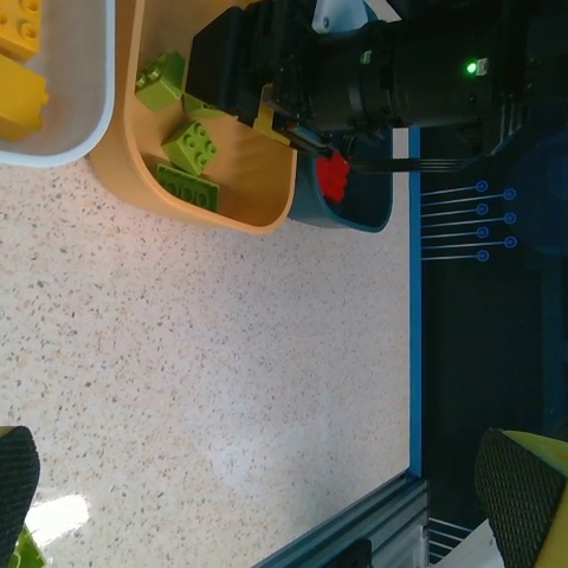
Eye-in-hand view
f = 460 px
Input: After a horizontal flip of the picture, which one should I tell a viewer is the rightmost, the light green lego at (191, 148) or the yellow brick at (6, 24)?
Output: the yellow brick
Input: Supposing the image were spun a quarter turn four times, would the yellow brick at (6, 24) lie to the left or right of the light green lego at (191, 148)?
Output: left
